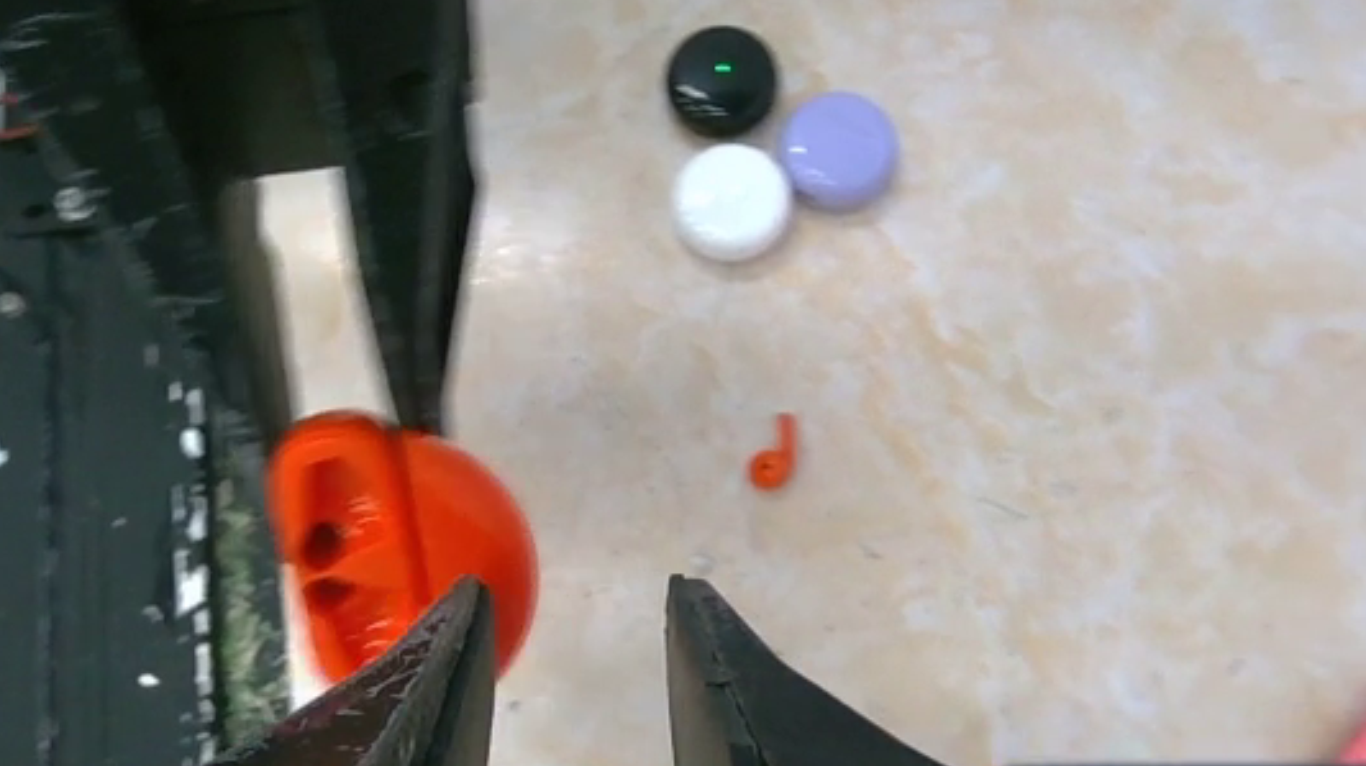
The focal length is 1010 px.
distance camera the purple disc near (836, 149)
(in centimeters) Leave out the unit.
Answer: 40.7
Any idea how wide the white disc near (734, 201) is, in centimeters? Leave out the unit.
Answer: 4.7
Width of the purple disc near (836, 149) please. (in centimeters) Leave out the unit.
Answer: 4.8
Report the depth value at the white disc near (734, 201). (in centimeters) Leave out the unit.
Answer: 40.3
